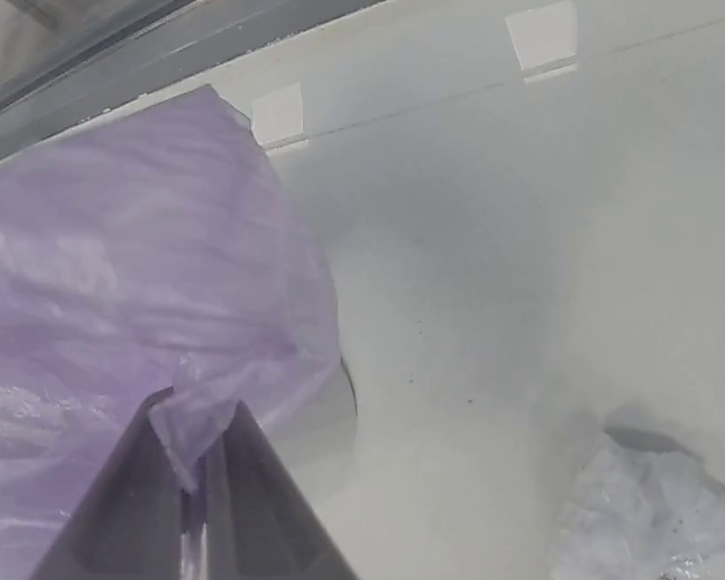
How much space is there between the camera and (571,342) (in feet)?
1.164

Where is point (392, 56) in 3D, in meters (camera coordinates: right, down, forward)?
(0.040, -0.219, 0.418)

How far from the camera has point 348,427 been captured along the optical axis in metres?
0.399

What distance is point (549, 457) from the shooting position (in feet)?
1.141

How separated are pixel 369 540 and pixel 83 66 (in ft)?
2.208

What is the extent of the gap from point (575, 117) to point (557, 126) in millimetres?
17

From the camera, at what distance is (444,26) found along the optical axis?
40.6 centimetres

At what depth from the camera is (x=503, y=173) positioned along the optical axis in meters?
0.387

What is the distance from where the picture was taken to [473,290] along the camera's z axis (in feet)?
1.262

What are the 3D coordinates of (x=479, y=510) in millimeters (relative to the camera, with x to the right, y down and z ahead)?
(93, 165, 358)

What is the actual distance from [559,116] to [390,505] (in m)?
0.335

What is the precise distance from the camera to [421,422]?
38.2 cm

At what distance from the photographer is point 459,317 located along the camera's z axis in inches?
15.16

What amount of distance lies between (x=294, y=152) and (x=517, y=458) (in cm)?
32.7

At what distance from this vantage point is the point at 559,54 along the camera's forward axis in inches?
14.65

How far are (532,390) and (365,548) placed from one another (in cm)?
17.6

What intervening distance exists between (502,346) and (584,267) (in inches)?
3.29

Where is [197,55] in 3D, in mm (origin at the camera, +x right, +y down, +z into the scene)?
(-194, -288, 496)
